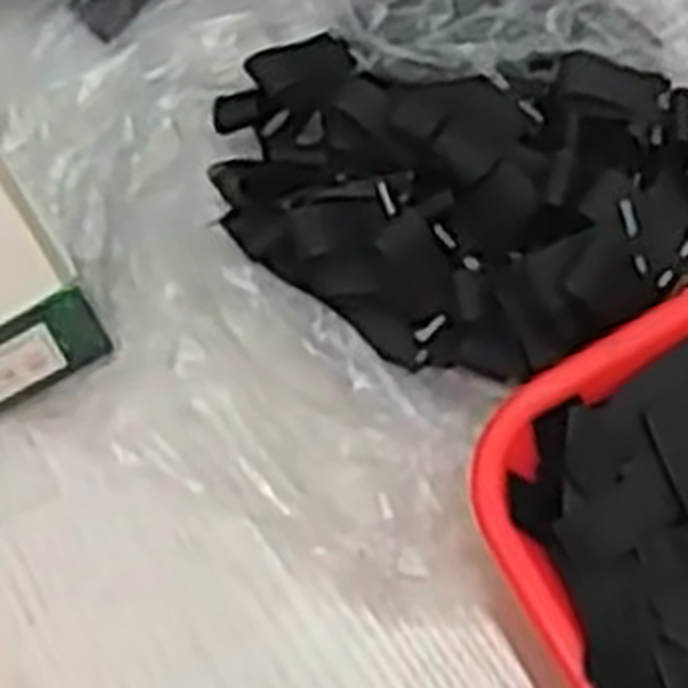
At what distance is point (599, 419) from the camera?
40.1cm

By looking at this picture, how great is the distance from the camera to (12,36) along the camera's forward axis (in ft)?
1.64

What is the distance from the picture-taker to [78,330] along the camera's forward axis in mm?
434

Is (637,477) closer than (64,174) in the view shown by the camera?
Yes

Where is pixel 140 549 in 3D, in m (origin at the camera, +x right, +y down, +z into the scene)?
(-0.055, 0.056, 0.427)

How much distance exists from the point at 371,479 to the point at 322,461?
0.01 meters

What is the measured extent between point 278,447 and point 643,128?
134mm

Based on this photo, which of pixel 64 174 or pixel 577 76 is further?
pixel 64 174

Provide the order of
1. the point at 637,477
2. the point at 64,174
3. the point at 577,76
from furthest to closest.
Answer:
the point at 64,174 > the point at 577,76 > the point at 637,477

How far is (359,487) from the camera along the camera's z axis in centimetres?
41.9

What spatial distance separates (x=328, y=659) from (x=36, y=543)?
3.44 inches

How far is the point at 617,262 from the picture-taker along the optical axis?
1.329ft

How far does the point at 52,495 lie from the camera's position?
0.44 m

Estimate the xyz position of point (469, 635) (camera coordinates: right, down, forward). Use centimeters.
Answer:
(3.3, 7.8, 41.1)

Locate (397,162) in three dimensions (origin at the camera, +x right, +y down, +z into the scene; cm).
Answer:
(1.6, -5.2, 44.7)

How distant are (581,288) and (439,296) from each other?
0.148 ft

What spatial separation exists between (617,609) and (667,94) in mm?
149

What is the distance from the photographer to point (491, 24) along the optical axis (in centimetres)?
44.3

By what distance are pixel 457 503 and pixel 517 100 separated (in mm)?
119

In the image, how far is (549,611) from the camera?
1.222ft

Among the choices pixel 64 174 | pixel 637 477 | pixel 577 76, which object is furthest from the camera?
pixel 64 174

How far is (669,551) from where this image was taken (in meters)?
0.39

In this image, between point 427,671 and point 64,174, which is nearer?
point 427,671
